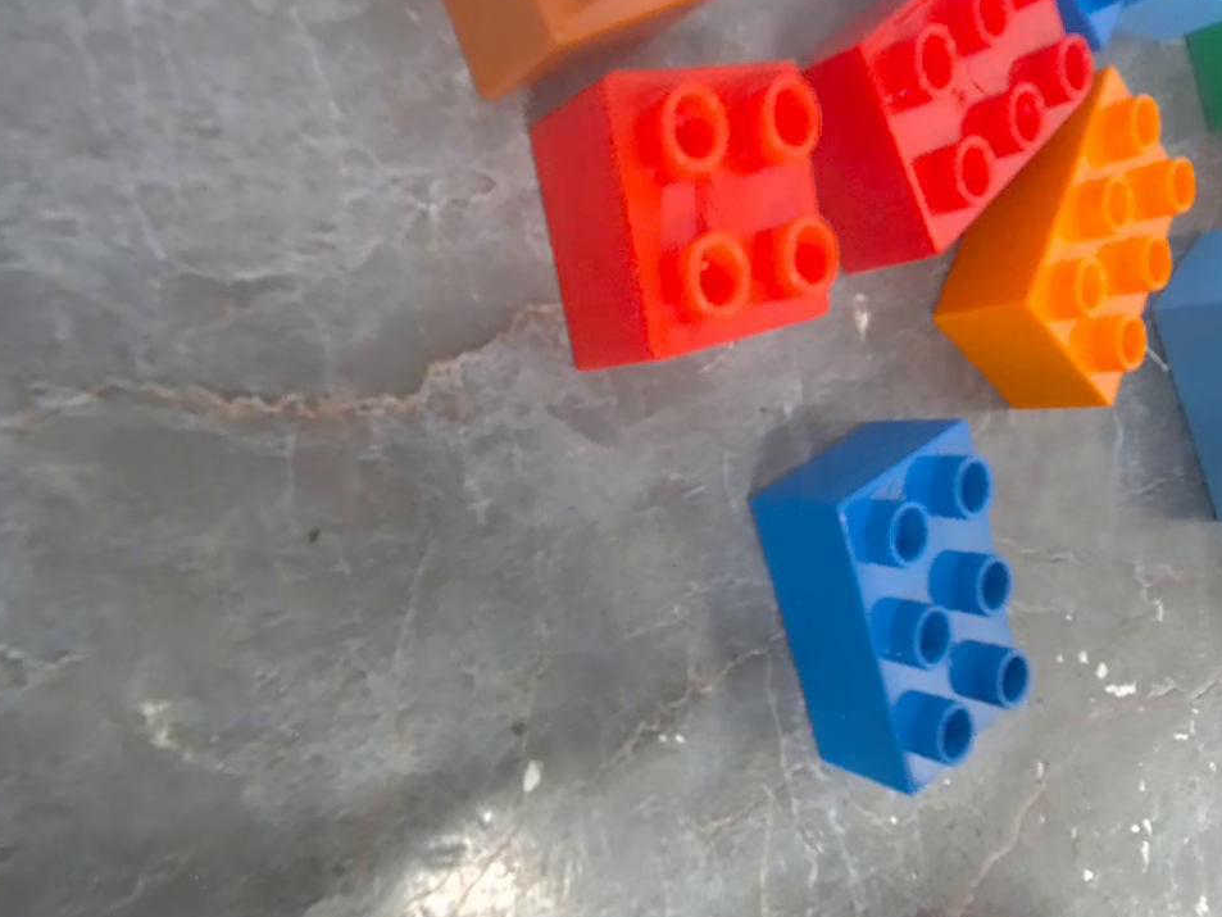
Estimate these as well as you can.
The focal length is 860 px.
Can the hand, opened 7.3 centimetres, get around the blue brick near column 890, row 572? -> Yes
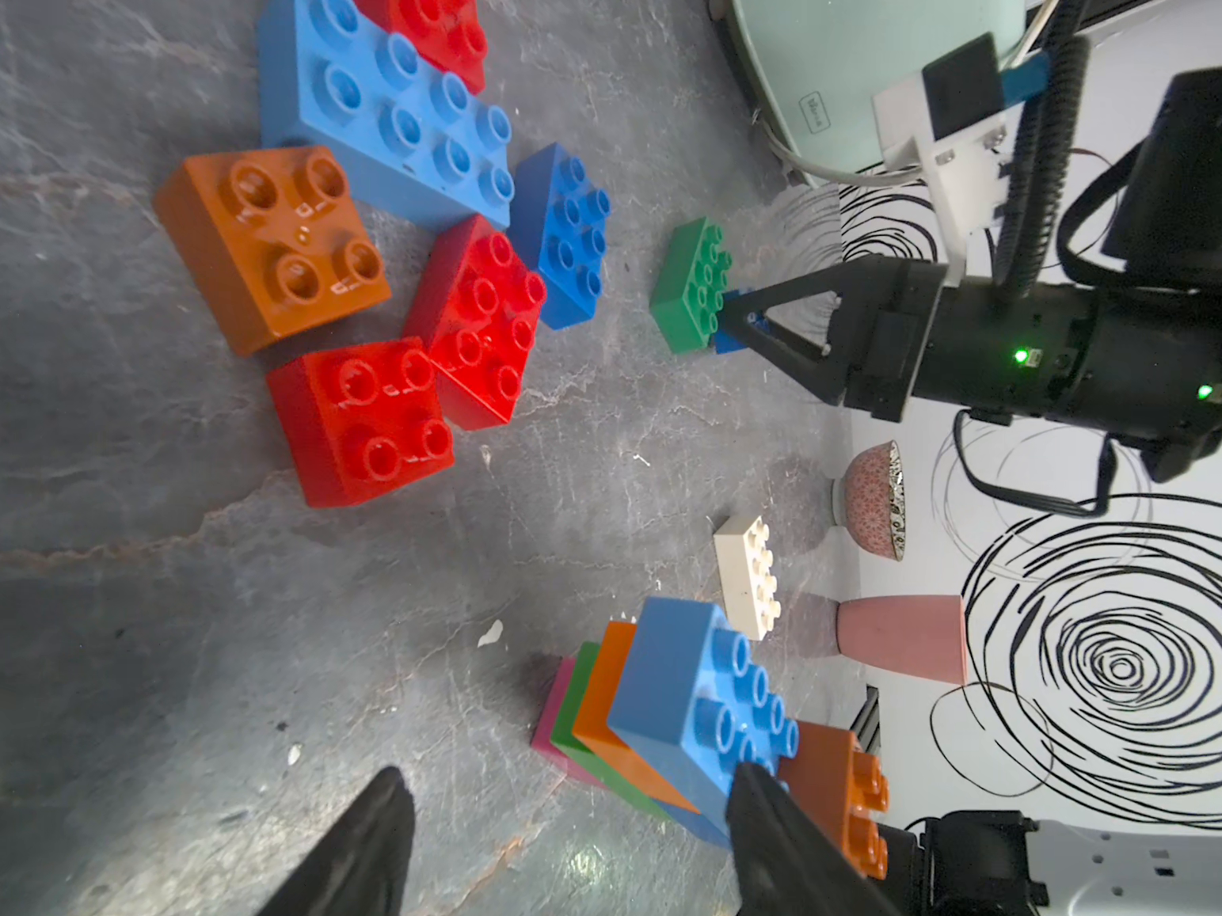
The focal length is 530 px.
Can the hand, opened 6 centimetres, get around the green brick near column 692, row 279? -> Yes
